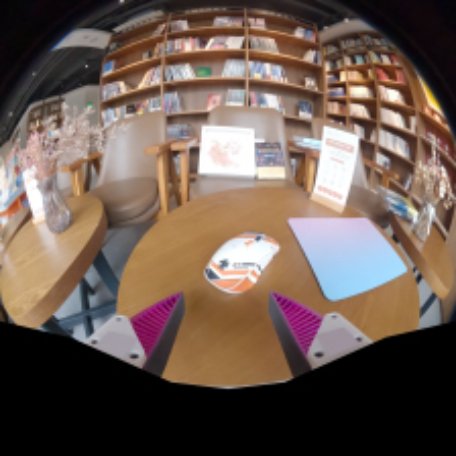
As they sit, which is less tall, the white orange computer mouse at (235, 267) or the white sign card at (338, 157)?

The white orange computer mouse

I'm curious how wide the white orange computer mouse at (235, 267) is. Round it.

6cm

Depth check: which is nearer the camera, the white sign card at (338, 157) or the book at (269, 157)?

The white sign card

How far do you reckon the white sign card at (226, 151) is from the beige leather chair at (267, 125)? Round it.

30cm

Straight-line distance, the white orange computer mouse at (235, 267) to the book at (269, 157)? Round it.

80cm

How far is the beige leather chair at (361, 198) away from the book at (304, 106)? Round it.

140cm

